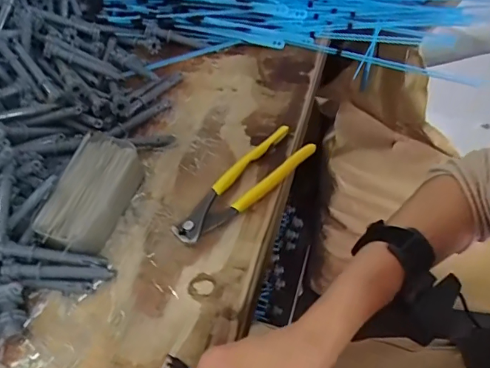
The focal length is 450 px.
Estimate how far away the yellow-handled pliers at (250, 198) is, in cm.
44.1
